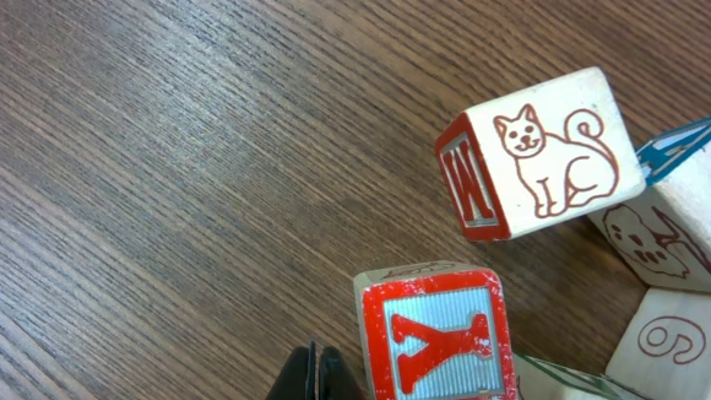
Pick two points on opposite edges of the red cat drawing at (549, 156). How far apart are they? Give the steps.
Real size ≈ 1.9 cm
Edges: (517, 169), (601, 137)
Size in pixels = √((601 − 517)² + (169 − 137)²) = 90 px
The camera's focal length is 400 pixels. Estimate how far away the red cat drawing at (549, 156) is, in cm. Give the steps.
Depth = focal length × real size ÷ size in pixels = 400 × 1.9 ÷ 90 = 8.4 cm
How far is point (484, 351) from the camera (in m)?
0.08
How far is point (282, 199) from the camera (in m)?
0.12
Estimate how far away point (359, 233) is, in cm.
11.5
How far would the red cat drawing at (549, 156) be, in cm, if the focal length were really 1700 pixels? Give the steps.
Depth = focal length × real size ÷ size in pixels = 1700 × 1.9 ÷ 90 = 35.9 cm
